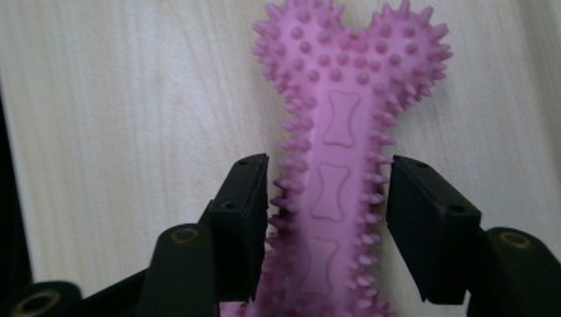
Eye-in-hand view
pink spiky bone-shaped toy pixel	column 339, row 116
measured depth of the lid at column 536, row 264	lid not found
